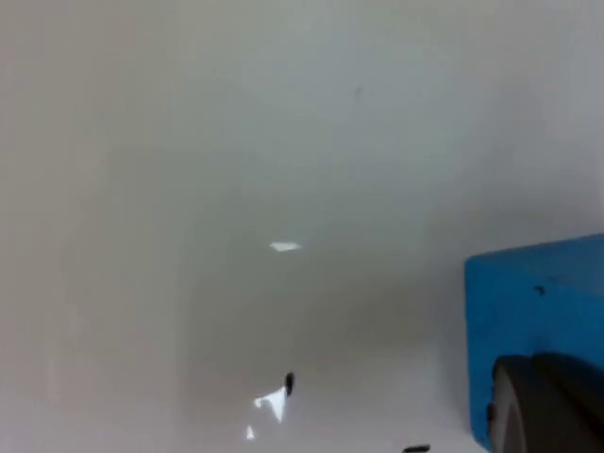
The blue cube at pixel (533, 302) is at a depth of 4.8 inches.
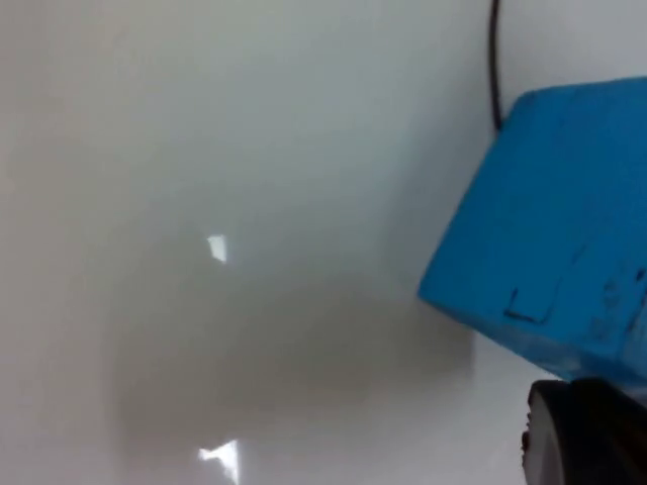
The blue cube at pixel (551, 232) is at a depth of 4.7 inches.
